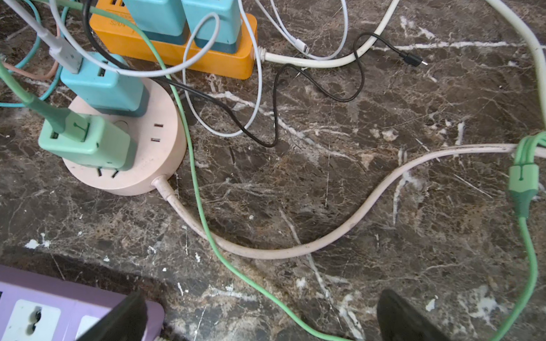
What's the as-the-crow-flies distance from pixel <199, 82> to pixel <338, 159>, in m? 0.161m
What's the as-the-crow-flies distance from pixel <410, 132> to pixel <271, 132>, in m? 0.141m
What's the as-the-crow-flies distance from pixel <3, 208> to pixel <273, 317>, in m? 0.259m
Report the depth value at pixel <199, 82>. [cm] 24.2cm
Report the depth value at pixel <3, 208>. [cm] 20.1cm
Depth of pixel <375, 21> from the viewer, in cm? 27.4cm
